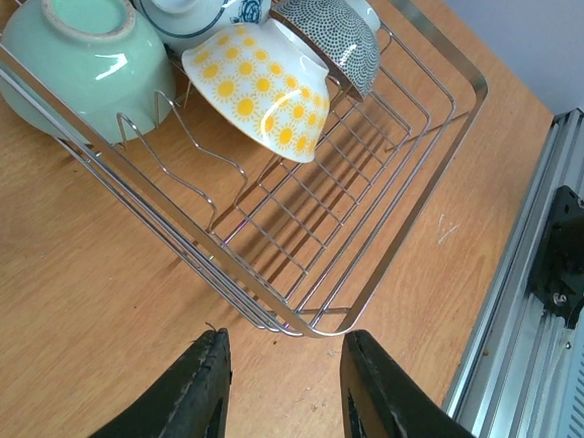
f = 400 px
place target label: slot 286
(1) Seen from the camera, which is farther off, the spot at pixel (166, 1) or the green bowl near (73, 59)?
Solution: spot at pixel (166, 1)
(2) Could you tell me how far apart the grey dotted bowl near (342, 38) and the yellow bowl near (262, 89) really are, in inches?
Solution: 4.2
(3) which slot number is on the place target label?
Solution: The place target label says slot 286.
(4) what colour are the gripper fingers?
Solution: The gripper fingers are black.
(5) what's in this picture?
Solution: A metal wire dish rack holding several bowls sits on a wood-grain surface, with black gripper fingers at the bottom and a metal rail on the right.
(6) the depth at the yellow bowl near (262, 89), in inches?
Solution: 9.4
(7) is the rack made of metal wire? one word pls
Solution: Yes
